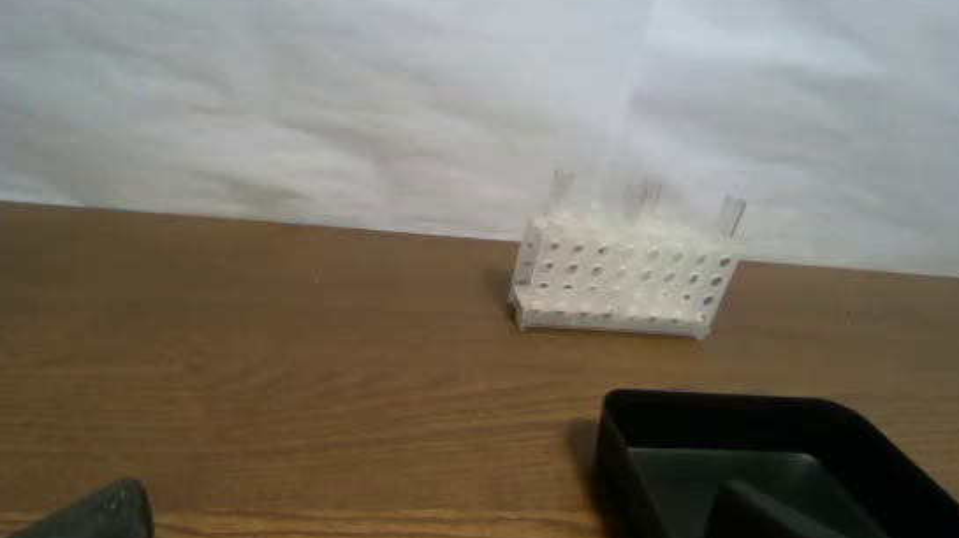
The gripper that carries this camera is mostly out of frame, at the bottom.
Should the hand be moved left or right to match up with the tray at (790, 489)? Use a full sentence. To bring the tool in line with the tray at (790, 489), nudge it right.
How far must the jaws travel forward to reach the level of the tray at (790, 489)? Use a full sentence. Depth-wise, along the approach, the tray at (790, 489) lies in front of the fingers by 21 centimetres.
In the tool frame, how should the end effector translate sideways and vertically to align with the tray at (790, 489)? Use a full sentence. Aligning the claw with the tray at (790, 489) in gripper coordinates takes 23 centimetres right and 19 centimetres down.
